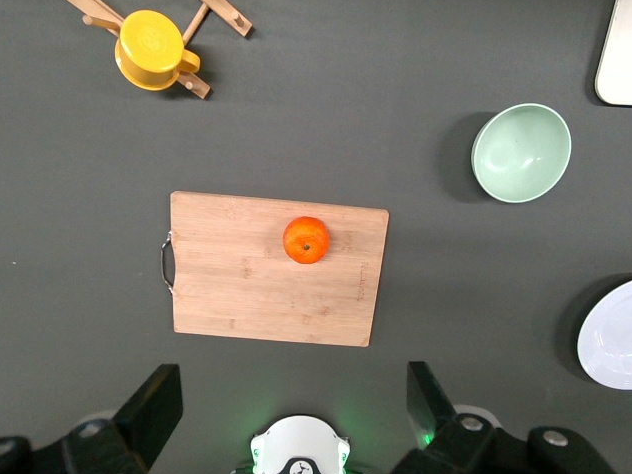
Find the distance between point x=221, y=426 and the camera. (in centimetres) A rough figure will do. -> 72cm
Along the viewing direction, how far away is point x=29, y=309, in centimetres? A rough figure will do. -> 65cm
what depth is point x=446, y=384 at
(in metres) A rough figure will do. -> 0.70m
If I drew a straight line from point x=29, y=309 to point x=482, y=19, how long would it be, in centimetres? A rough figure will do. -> 83cm
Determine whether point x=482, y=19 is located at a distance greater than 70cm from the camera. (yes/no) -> No
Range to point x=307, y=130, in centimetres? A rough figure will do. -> 57cm
